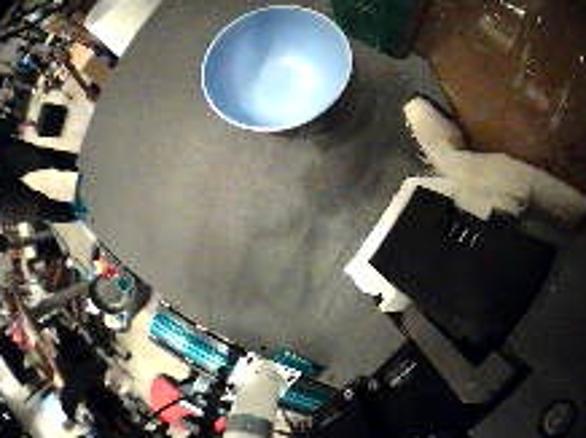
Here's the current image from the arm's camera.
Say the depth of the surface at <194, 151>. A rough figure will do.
The surface at <194, 151> sits 11 inches from the camera.
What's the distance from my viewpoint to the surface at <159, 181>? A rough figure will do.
From where the picture was taken, the surface at <159, 181> is about 12 inches away.
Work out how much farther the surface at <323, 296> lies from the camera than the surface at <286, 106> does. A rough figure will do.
From the camera, the surface at <323, 296> is more distant than the surface at <286, 106> by 2 inches.
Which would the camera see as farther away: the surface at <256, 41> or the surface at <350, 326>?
Between the surface at <256, 41> and the surface at <350, 326>, the more distant from the lens is the surface at <350, 326>.
